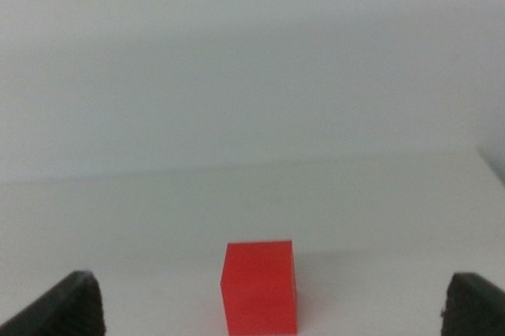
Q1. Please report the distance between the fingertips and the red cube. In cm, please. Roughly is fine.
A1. 27 cm

